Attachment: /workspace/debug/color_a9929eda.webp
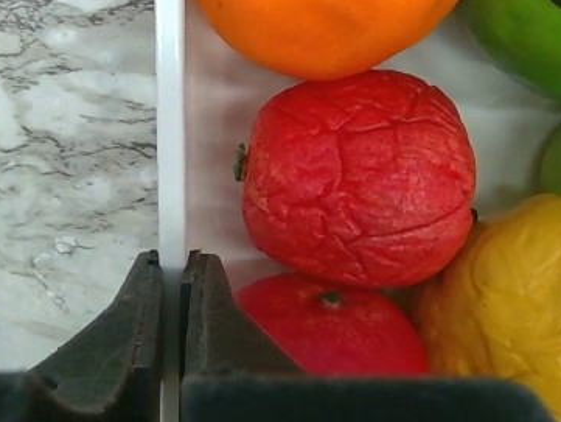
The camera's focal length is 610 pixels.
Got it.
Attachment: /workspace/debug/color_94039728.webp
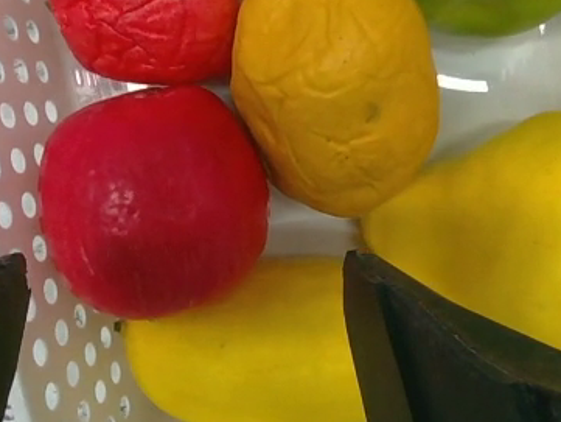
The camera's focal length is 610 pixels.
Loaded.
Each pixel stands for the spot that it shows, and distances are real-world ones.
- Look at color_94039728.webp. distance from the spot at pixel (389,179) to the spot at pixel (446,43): 3 inches
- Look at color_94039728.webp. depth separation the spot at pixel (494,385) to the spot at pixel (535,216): 4 inches
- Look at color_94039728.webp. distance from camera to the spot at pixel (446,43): 9 inches
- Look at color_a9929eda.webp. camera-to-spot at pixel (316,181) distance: 6 inches
